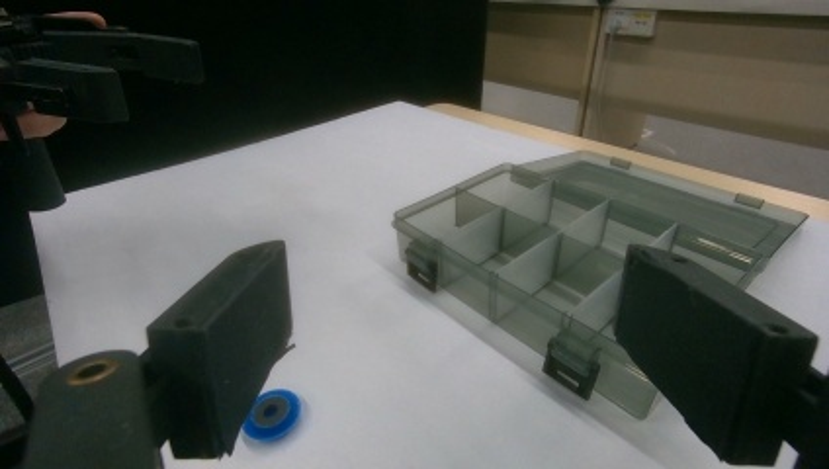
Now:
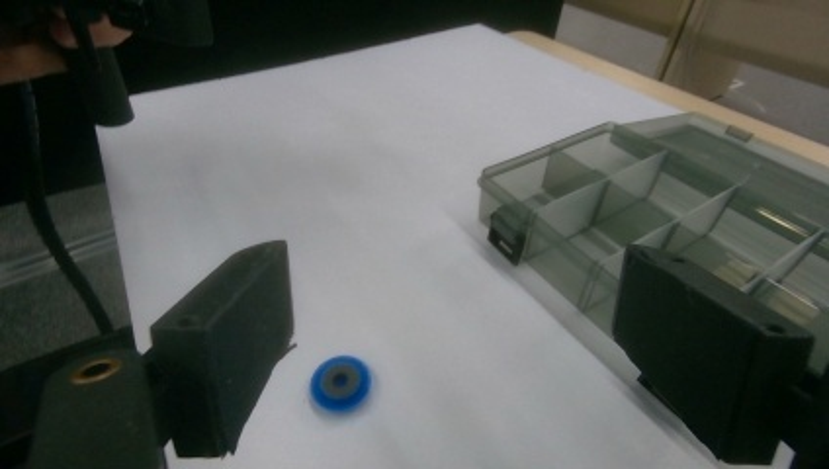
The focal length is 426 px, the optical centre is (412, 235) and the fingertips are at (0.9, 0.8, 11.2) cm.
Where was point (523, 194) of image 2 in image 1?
[436, 232]
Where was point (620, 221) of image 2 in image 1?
[525, 244]
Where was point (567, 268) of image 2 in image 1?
[478, 286]
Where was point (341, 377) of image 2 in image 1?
[271, 408]
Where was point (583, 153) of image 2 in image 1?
[487, 192]
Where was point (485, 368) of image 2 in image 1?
[410, 382]
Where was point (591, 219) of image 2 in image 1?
[499, 245]
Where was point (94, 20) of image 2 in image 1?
[21, 110]
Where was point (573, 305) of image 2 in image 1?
[486, 318]
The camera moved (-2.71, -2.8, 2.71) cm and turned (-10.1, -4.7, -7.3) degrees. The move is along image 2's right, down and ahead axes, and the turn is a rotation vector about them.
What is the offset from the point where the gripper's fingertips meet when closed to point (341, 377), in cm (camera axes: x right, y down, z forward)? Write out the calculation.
Match in image 1: (271, 408)
Lens distortion: small
Corrected for the turn = (271, 408) rotated by (10.1, 4.7, 7.3) degrees = (300, 307)
Parallax in y = 307 - 377 = -70 px
Pixels from centre = 307 - 235 = 72 px
Depth = (focal length · move down - pixels from centre · move ahead) / parallax = (426 · (-2.8) - 72 · 2.71) / (-70) = (-1192.8 - 195.12) / (-70) = -1387.92 / (-70) = 19.8 cm
Right of the camera = (x - centre x) · depth / focal length = (341 - 412) · 19.8 / 426 = -3.3 cm
Down from the camera = (y - centre y) · depth / focal length = (377 - 235) · 19.8 / 426 = 6.6 cm
From the fingertips = (right, down, depth) - fingertips = (-3.3, 6.6, 19.8) - (0.9, 0.8, 11.2) = (-4.2, 5.8, 8.6) cm
Between the fingers? no
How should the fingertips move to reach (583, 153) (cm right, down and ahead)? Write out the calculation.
Match in image 1: (487, 192)
Lens distortion: small
Corrected for the turn = (487, 192) rotated by (10.1, 4.7, 7.3) degrees = (537, 125)
Parallax in x = 537 - 583 = -46 px
Pixels from centre = 537 - 412 = 125 px
Depth = (focal length · move right - pixels from centre · move ahead) / parallax = (426 · (-2.71) - 125 · 2.71) / (-46) = (-1154.46 - 338.75) / (-46) = -1493.21 / (-46) = 32.5 cm
Right of the camera = (x - centre x) · depth / focal length = (583 - 412) · 32.5 / 426 = 13.0 cm
Down from the camera = (y - centre y) · depth / focal length = (153 - 235) · 32.5 / 426 = -6.3 cm
From the fingertips = (right, down, depth) - fingertips = (13.0, -6.3, 32.5) - (0.9, 0.8, 11.2) = (12.1, -7.1, 21.3) cm
Between the fingers? no
